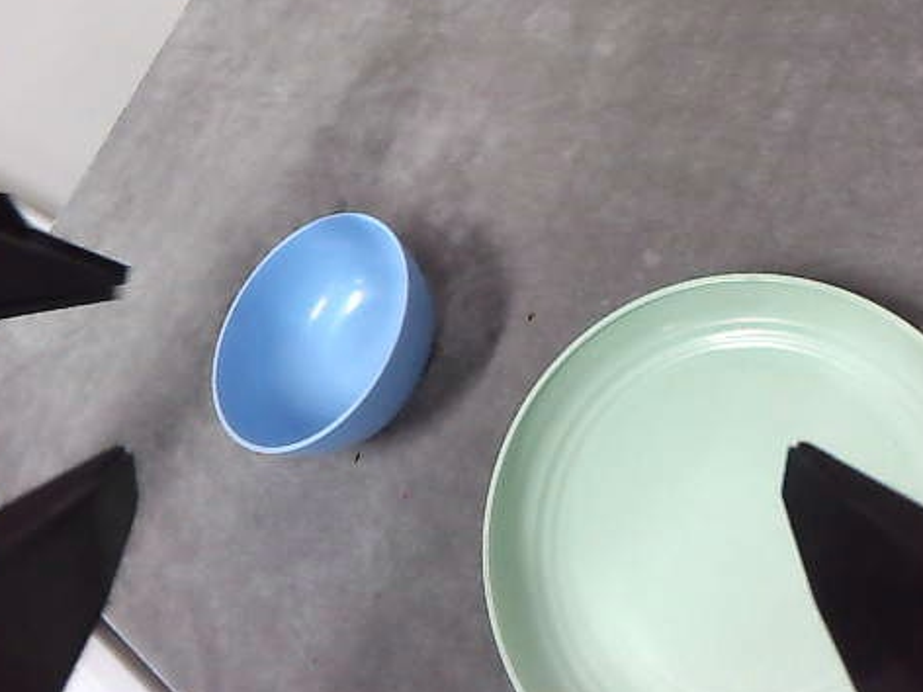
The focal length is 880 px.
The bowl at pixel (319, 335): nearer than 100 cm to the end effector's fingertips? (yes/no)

Yes.

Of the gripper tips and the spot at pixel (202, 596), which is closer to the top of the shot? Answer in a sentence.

The gripper tips are nearer the top of the shot than the spot at pixel (202, 596).

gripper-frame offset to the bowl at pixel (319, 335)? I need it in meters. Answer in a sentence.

It's 0.082 m to the left, 0.154 m down and 0.360 m forward in the gripper's frame.

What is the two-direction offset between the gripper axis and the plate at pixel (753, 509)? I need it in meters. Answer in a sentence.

It's 0.112 m to the right and 0.139 m down in the gripper's frame.

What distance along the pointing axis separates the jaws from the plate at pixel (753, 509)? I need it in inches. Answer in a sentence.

Counting only the direction the gripper points, the plate at pixel (753, 509) is ahead of the jaw tips by 7.0 in.

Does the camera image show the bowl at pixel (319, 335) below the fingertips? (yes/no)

No.

